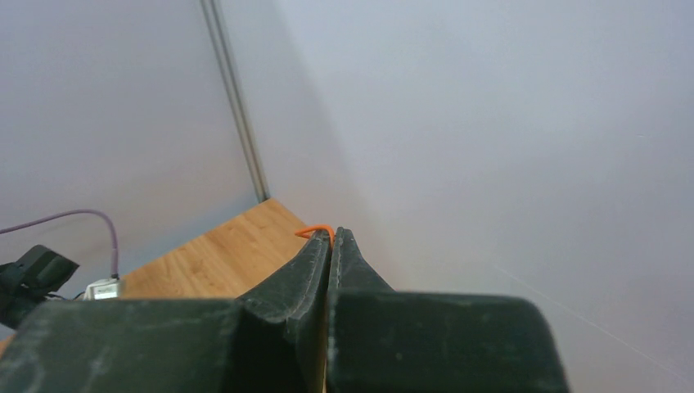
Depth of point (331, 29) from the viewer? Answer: Depth: 50.0 cm.
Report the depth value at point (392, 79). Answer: The camera is 45.4 cm from point (392, 79).
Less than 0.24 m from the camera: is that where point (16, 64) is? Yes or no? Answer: No.
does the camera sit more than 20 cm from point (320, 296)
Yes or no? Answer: No.
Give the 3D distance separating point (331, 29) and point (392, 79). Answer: That's roughly 12.6 cm.
